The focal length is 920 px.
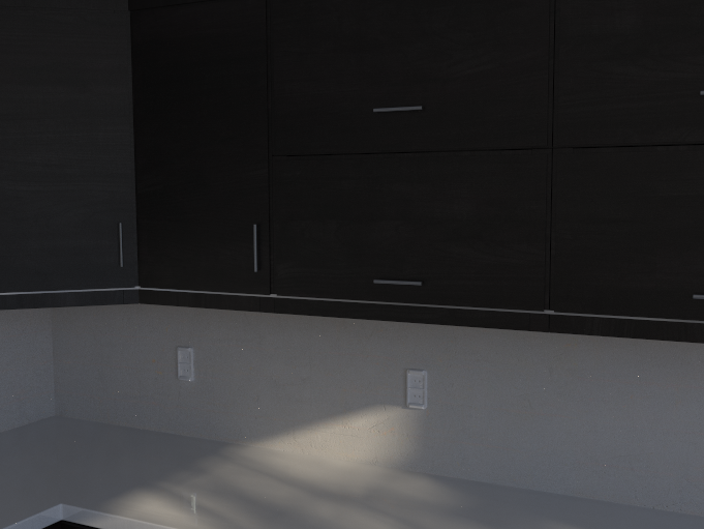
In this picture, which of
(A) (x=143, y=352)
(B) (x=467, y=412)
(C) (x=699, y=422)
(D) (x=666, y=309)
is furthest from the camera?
(A) (x=143, y=352)

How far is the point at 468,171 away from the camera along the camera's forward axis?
2133mm

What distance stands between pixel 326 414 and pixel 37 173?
1.08 meters

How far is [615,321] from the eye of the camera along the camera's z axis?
202 centimetres

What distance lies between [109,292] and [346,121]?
0.86m

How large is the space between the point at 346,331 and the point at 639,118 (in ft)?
3.52

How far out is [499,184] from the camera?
210 cm

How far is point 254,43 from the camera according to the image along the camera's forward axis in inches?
92.8

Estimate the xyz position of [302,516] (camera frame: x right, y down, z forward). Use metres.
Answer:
(-0.12, 0.63, 2.27)

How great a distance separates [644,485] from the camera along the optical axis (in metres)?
2.35

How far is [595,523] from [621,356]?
1.36ft

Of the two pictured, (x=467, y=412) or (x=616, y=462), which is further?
(x=467, y=412)

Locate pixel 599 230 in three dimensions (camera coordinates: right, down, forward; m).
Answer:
(0.53, -0.07, 2.02)

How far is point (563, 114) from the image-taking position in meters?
2.03

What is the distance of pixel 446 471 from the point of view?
2581mm

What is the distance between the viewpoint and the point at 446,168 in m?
2.16

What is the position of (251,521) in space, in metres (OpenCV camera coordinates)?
(-0.25, 0.63, 2.23)

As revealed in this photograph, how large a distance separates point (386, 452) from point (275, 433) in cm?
37

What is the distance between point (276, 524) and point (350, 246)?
702mm

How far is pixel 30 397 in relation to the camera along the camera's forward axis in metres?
3.12

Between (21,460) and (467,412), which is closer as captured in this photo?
(467,412)

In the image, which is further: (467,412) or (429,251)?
(467,412)

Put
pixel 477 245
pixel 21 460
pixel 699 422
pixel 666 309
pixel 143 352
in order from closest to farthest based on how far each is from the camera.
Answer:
1. pixel 666 309
2. pixel 477 245
3. pixel 699 422
4. pixel 21 460
5. pixel 143 352
